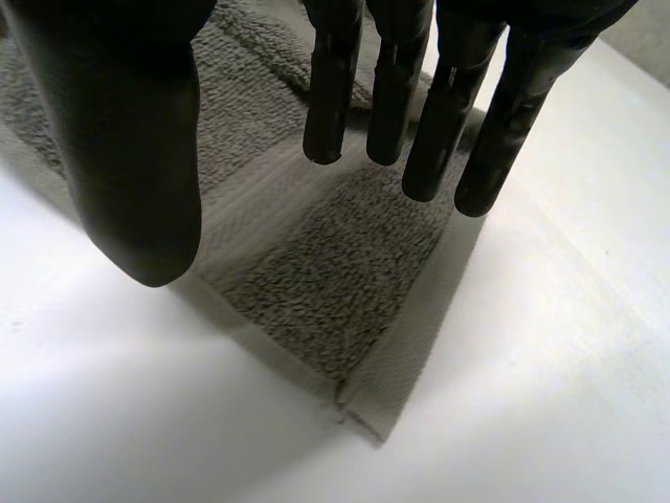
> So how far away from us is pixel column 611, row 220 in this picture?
26.6 centimetres
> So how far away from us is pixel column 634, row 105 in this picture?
47.4 centimetres
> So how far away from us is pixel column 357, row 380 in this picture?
13.2 centimetres
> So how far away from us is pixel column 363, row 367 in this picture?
13.6 centimetres
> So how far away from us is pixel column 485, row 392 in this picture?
14.8 centimetres
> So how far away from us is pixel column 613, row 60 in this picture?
60.6 centimetres
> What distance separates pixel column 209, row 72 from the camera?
18.2 centimetres
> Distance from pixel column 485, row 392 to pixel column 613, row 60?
67.2 centimetres
